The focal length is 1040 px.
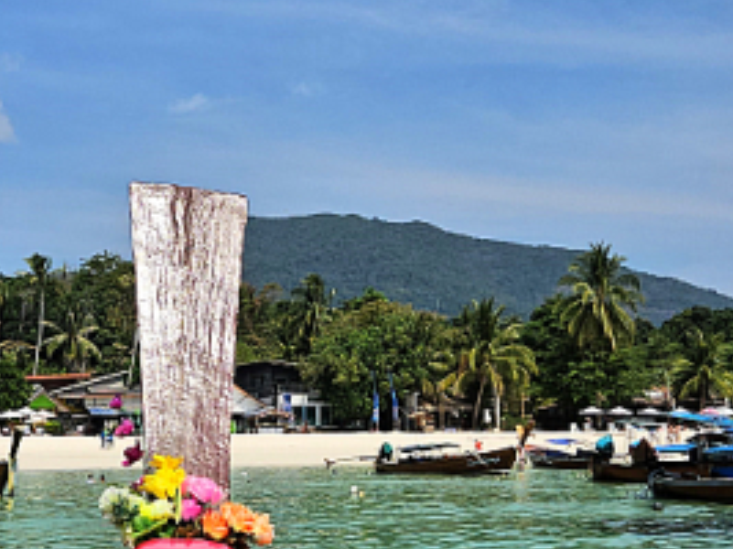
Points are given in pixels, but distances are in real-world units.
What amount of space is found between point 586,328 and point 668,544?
5789 centimetres

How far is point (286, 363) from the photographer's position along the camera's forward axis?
77.9 meters

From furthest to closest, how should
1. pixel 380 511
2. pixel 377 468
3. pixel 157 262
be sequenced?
pixel 377 468 → pixel 380 511 → pixel 157 262

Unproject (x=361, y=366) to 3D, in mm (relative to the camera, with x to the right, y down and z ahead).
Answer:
(-451, 6341, 71574)

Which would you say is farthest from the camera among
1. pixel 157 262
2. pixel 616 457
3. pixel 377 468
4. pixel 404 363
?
pixel 404 363

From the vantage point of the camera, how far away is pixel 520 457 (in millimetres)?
48856

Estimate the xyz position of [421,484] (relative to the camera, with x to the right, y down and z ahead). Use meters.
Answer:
(1.90, 7.44, 36.89)

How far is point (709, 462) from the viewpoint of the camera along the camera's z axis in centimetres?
3214

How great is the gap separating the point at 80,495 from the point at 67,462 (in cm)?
1800

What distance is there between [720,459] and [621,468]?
5.82m

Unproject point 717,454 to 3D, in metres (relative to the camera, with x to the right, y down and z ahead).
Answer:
(10.18, 5.31, 31.63)

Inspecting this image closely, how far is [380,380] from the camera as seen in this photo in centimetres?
7198

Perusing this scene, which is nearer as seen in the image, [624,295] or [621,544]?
[621,544]

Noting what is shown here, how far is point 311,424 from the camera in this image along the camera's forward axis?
254 ft

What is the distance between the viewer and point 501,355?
241 ft

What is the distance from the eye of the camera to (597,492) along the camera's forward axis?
3282cm

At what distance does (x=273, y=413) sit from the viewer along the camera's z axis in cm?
7193

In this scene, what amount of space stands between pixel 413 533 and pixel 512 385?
56.8m

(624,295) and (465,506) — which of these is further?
(624,295)

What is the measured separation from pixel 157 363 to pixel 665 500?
26.0 m

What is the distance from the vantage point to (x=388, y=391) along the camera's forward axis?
72.4 meters

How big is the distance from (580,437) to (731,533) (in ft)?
141

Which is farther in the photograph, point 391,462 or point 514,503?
point 391,462
